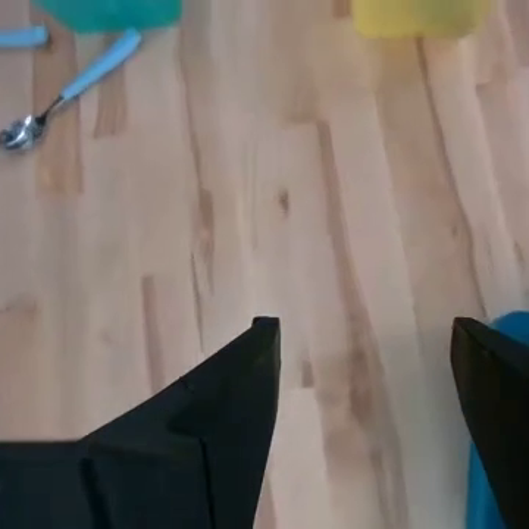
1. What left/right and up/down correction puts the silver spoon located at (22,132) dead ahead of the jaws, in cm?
28.1 cm left; 1.4 cm up.
